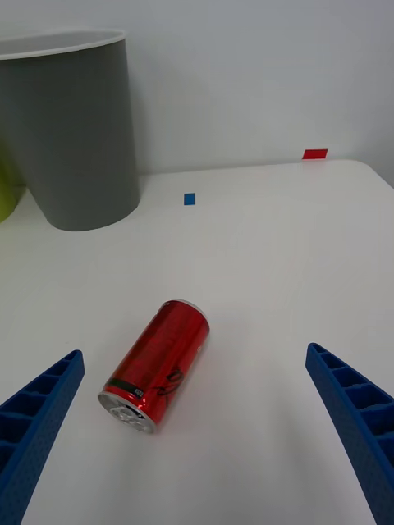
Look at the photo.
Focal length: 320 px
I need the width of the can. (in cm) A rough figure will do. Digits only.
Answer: 5
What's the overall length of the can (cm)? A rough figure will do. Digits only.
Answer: 11
